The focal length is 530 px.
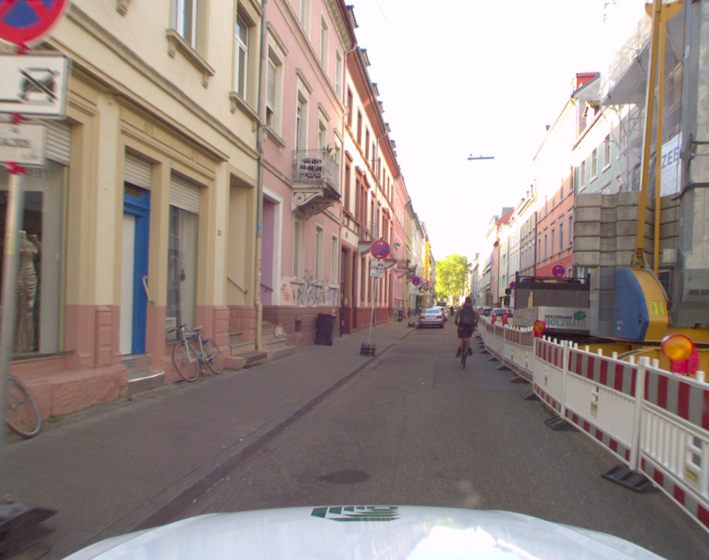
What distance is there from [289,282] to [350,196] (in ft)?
31.7

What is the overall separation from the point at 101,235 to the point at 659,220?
10.3 meters

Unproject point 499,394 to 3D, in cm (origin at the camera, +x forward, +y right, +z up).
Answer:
(878, 241, -190)

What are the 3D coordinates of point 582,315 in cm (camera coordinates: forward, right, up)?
(1305, 557, -86)

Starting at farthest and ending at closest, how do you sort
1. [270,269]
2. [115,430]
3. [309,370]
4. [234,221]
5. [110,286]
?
[270,269], [234,221], [309,370], [110,286], [115,430]

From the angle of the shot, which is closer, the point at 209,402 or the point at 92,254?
the point at 92,254

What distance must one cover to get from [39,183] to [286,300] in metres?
8.54

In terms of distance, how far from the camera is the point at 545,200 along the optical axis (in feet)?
141

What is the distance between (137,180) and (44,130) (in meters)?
5.40

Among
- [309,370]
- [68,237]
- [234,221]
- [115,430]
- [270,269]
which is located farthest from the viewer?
[270,269]

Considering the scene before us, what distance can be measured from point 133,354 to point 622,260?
9086 millimetres

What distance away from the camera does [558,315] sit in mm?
13158

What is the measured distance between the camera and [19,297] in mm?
6915

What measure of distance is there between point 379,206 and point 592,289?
79.6ft

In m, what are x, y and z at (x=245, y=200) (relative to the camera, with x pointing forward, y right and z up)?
(12.13, -2.50, 1.78)

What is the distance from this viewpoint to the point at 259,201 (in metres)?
12.2

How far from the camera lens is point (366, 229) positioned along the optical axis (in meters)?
27.8

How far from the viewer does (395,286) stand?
45.0m

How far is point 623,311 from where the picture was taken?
9584 mm

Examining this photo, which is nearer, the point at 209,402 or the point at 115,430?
the point at 115,430

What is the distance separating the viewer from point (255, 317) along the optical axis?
12.1 meters

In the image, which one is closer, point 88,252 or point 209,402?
point 88,252

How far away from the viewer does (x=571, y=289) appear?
60.2ft
